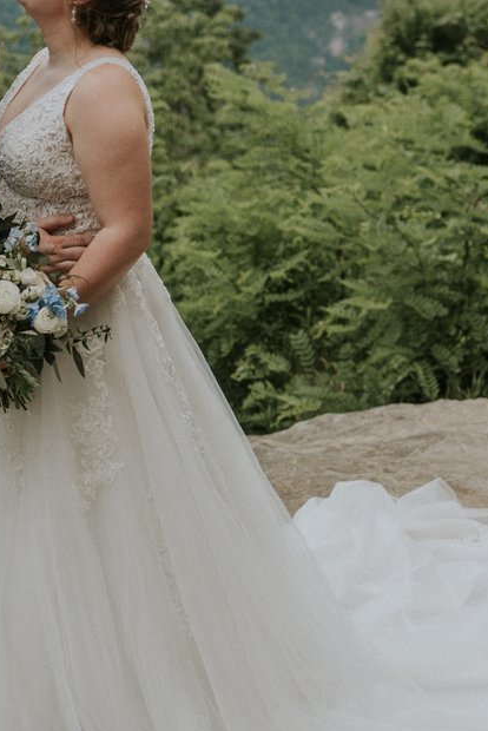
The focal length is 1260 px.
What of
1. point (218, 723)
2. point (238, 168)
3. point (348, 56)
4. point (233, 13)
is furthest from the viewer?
point (233, 13)

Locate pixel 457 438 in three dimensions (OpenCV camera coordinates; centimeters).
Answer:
(98, 32, 600)

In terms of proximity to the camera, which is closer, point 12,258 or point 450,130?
point 12,258

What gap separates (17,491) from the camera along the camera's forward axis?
11.2 ft

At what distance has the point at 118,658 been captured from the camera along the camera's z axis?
11.4 ft

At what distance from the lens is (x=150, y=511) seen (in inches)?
139

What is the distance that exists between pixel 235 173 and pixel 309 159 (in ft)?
1.84

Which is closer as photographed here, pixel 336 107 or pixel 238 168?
pixel 238 168

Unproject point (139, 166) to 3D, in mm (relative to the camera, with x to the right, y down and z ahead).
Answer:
(-272, -520, 3271)

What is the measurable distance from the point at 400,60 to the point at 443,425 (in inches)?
409

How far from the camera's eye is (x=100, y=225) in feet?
11.0

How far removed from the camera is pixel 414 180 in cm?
693

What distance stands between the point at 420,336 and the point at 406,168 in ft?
3.25

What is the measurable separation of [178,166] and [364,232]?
194 inches

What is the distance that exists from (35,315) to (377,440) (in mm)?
3177

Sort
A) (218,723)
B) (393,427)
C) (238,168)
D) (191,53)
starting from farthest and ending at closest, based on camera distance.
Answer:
1. (191,53)
2. (238,168)
3. (393,427)
4. (218,723)

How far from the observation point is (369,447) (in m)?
5.84

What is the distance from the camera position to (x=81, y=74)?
3.26 meters

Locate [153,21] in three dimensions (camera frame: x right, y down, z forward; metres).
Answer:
(-1.52, -5.85, 21.00)

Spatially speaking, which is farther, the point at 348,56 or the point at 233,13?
the point at 233,13

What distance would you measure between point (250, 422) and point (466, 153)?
4334mm

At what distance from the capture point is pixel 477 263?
6.92m

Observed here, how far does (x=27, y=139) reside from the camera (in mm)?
3300
